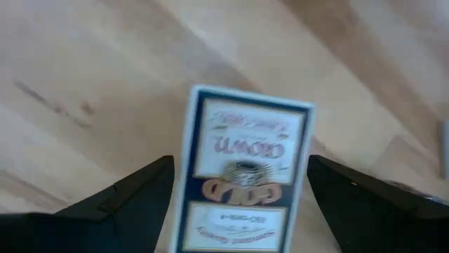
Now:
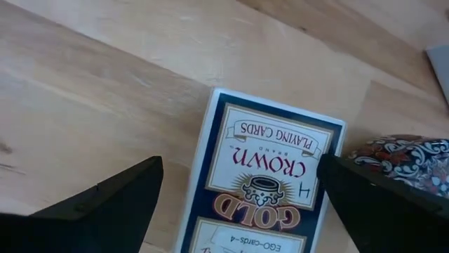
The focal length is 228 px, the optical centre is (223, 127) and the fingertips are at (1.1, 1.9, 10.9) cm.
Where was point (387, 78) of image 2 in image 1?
[408, 136]
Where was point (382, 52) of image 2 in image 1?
[410, 113]
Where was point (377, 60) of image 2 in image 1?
[405, 120]
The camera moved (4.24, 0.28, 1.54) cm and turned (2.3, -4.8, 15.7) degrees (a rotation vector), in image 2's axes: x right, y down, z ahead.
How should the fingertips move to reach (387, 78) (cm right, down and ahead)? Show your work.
Same point in image 1: (408, 136)
Lens distortion: small
With the camera's turn undone = (408, 136) rotated by (-2.3, 4.8, -15.7) degrees = (438, 89)
Parallax in x = 438 − 387 = 51 px
Pixels from centre = 438 − 223 = 215 px
Depth = (focal length × move right − pixels from centre × move ahead) ÷ parallax = (228 × 4.24 − 215 × 1.54) ÷ 51 = (966.72 − 331.1) ÷ 51 = 635.62 ÷ 51 = 12.5 cm
Right of the camera = (x − centre x) × depth ÷ focal length = (387 − 223) × 12.5 ÷ 228 = 9.0 cm
Down from the camera = (y − centre y) × depth ÷ focal length = (78 − 127) × 12.5 ÷ 228 = -2.7 cm
From the fingertips = (right, down, depth) − fingertips = (9.0, -2.7, 12.5) − (1.1, 1.9, 10.9) = (7.9, -4.6, 1.6) cm
Between the fingers? no
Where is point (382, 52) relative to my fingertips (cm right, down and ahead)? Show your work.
Same point in image 1: (410, 113)
Lens distortion: small
With the camera's turn undone = (410, 113) rotated by (-2.3, 4.8, -15.7) degrees = (432, 65)
Parallax in x = 432 − 382 = 50 px
Pixels from centre = 432 − 223 = 209 px
Depth = (focal length × move right − pixels from centre × move ahead) ÷ parallax = (228 × 4.24 − 209 × 1.54) ÷ 50 = (966.72 − 321.86) ÷ 50 = 644.86 ÷ 50 = 12.9 cm
Right of the camera = (x − centre x) × depth ÷ focal length = (382 − 223) × 12.9 ÷ 228 = 9.0 cm
Down from the camera = (y − centre y) × depth ÷ focal length = (52 − 127) × 12.9 ÷ 228 = -4.2 cm
From the fingertips = (right, down, depth) − fingertips = (9.0, -4.2, 12.9) − (1.1, 1.9, 10.9) = (7.9, -6.1, 2.0) cm
Between the fingers? no
